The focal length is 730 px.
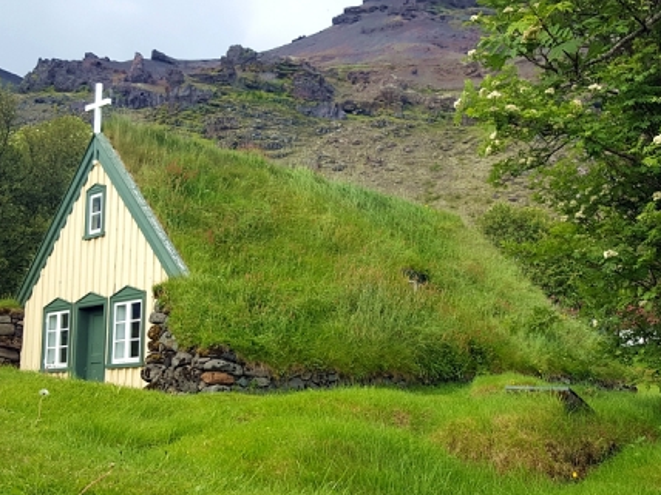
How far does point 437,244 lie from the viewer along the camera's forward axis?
22.1m

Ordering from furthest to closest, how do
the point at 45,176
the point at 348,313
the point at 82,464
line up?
the point at 45,176 > the point at 348,313 > the point at 82,464

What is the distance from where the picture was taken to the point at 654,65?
29.3ft

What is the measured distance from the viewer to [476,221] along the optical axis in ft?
141

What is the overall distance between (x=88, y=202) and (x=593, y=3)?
1532 centimetres

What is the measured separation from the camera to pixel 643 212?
8680 millimetres

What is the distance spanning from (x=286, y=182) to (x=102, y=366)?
7432 millimetres

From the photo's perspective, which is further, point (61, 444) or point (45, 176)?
point (45, 176)

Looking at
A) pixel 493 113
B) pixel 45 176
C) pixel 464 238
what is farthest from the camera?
pixel 45 176

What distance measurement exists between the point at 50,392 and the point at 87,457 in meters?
4.50

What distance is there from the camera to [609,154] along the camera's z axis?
903 centimetres

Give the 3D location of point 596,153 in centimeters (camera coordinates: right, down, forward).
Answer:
(323, -114, 862)

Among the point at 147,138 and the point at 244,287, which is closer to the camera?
the point at 244,287

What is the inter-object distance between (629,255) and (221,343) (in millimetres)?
8315

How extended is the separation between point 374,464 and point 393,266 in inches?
453

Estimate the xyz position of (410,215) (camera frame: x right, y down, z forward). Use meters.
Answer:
(2.59, -1.04, 23.61)

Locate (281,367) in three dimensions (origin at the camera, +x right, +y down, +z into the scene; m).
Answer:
(-0.91, 2.34, 14.40)

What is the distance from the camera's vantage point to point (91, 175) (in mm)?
19415

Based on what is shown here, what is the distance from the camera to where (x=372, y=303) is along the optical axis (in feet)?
54.7

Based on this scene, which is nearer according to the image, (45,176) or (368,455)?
(368,455)

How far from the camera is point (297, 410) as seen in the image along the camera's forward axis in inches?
400

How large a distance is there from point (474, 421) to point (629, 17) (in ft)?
16.9

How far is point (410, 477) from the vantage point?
291 inches
